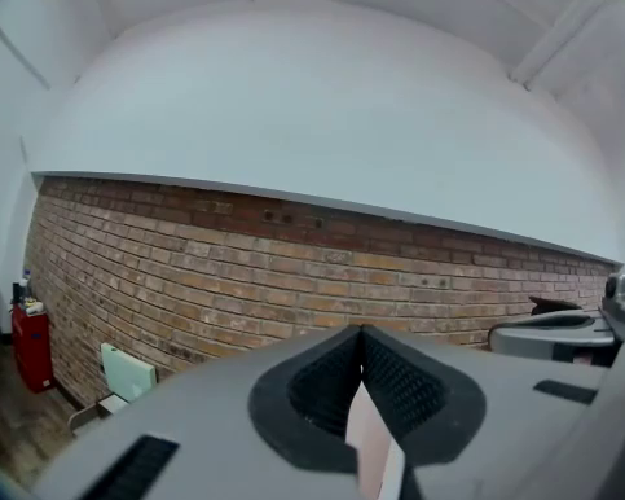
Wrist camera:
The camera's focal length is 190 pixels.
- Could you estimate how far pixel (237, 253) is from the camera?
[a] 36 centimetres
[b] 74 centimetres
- [b]
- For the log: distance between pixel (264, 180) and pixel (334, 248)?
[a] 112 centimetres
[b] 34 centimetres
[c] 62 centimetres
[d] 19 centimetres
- [b]
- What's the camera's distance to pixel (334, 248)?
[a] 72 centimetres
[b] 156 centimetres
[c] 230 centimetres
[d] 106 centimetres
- [a]
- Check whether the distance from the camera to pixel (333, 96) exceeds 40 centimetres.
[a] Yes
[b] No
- [a]
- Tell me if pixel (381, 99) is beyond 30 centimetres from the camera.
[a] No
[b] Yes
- [b]
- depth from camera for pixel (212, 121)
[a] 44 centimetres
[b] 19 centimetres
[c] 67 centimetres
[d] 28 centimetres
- [c]
